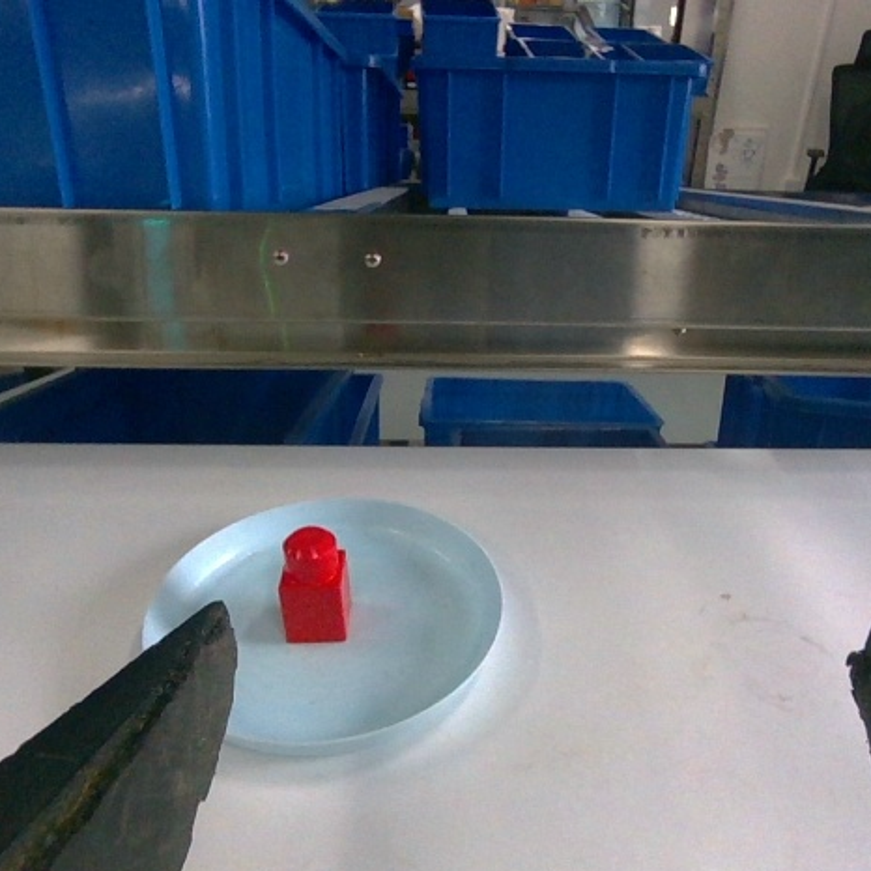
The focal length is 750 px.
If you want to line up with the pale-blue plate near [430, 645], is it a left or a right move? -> Measured against the claw, the pale-blue plate near [430, 645] lies left.
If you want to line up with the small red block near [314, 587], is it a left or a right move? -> Measured against the claw, the small red block near [314, 587] lies left.
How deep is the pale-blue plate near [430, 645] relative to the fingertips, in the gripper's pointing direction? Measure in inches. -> Moving straight along its axis, the tool tip reaches the level of the pale-blue plate near [430, 645] after 8.2 in.
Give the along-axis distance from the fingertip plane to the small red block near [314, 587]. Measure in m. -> The axial distance from the jaws to the small red block near [314, 587] is 0.206 m.
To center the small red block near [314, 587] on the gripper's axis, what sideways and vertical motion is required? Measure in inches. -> In the end effector's frame, pointing the fingers straight at the small red block near [314, 587] calls for a shift of 3.7 in left and 6.5 in down.
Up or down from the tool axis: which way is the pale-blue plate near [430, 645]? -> In gripper coordinates, the vertical direction toward the pale-blue plate near [430, 645] is down.
